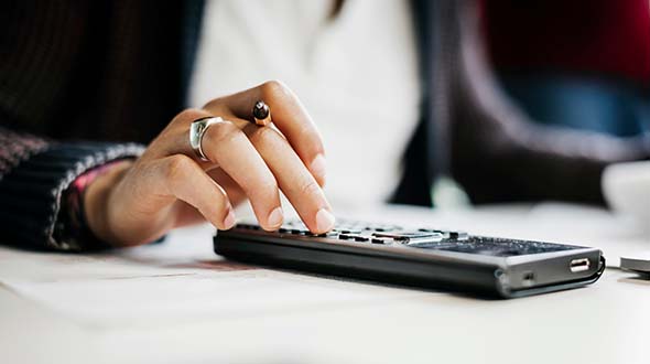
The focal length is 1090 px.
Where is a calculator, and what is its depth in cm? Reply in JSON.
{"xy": [415, 256], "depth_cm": 45.7}
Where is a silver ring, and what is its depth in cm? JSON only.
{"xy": [199, 132], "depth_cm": 54.7}
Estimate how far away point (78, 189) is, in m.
0.628
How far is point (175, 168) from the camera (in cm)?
53.8
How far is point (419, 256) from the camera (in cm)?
45.6
